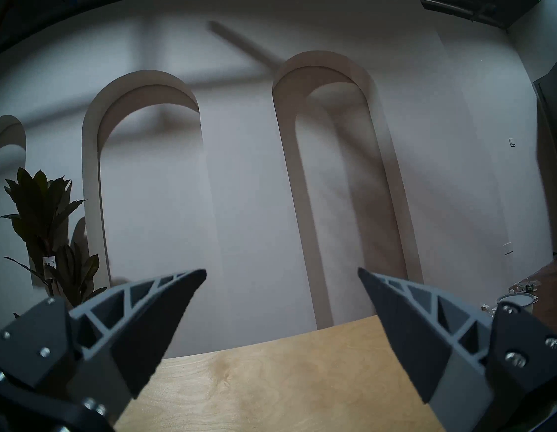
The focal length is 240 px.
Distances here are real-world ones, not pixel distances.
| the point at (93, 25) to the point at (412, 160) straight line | 270.2 centimeters. |
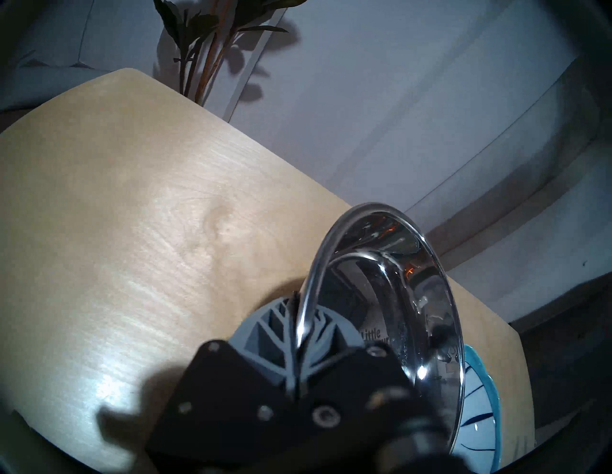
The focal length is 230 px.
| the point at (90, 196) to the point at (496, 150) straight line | 196.0 centimeters. |
